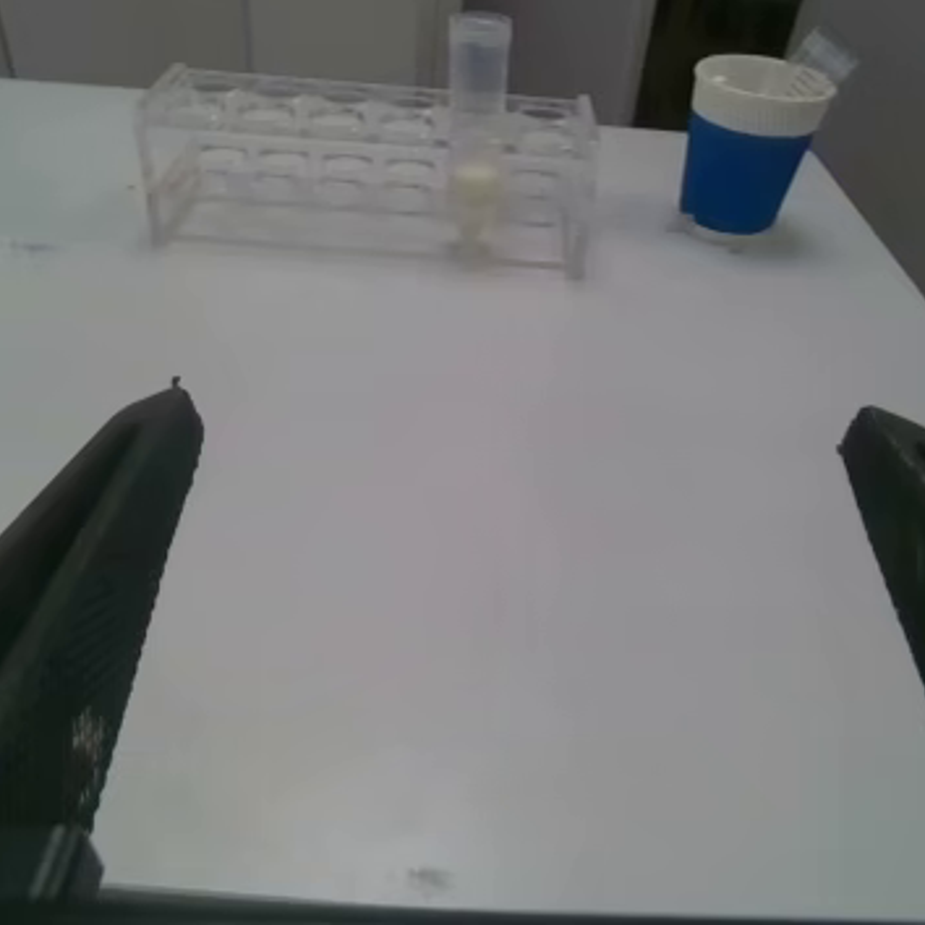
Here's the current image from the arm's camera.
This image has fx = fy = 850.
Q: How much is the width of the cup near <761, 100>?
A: 6.2 cm
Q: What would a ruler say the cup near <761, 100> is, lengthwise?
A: 10.1 cm
